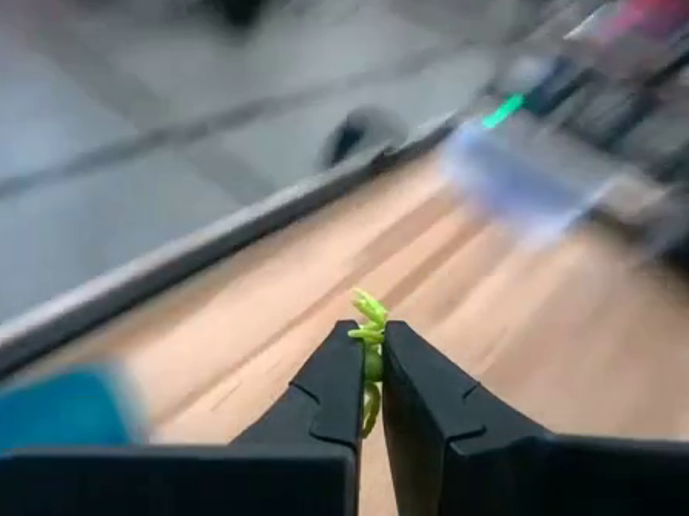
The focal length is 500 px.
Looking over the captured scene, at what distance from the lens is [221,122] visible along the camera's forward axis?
7.798ft

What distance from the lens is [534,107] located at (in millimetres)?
1812

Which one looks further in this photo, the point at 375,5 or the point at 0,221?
the point at 375,5

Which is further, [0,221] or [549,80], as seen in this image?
[549,80]

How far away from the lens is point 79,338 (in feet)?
1.205

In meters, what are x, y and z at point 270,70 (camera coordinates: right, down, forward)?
(-0.446, -1.128, 2.983)

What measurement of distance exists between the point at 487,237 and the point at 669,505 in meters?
0.595

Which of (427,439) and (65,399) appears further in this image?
(65,399)

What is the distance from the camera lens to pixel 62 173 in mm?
1815

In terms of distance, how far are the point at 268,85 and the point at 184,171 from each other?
1.038 meters

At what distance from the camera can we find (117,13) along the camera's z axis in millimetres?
3055

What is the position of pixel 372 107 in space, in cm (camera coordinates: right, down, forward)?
(15.9, -88.2, 293.0)

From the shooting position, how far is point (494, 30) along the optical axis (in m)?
4.742

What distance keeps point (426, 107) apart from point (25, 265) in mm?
2413

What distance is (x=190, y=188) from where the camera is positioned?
1937 millimetres

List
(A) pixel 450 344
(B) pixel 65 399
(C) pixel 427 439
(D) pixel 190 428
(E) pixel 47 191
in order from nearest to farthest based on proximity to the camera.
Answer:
(C) pixel 427 439 < (B) pixel 65 399 < (D) pixel 190 428 < (A) pixel 450 344 < (E) pixel 47 191

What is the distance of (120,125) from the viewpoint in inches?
84.73

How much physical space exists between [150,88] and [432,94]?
1.769 meters

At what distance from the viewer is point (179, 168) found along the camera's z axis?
79.36 inches

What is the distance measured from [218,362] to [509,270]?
1.138ft

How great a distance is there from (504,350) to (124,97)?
236.4 cm

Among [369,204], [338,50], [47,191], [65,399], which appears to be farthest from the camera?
[338,50]

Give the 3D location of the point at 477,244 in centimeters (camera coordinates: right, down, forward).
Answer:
(15.6, -1.6, 59.5)
